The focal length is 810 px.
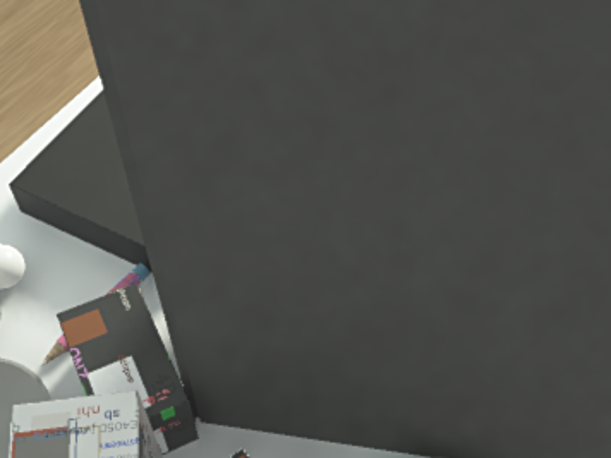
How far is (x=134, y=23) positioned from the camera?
34.9 cm

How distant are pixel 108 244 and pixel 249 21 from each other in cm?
47.6

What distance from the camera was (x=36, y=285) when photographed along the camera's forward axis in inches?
30.17

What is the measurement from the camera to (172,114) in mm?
389

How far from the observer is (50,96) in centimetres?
191.5

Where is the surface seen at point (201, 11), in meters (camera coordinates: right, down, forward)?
(-0.042, -0.089, 0.337)

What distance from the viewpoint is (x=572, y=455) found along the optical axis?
2.024 feet

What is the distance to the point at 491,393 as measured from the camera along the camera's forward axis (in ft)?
1.832

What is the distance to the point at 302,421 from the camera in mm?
648

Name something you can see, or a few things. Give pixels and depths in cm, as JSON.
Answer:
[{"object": "box", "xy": [129, 361], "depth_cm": 63.6}, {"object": "ball", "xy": [0, 266], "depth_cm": 73.6}]

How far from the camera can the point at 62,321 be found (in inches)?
25.88

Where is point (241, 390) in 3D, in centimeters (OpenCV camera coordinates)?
(-4.9, 12.3, 62.1)
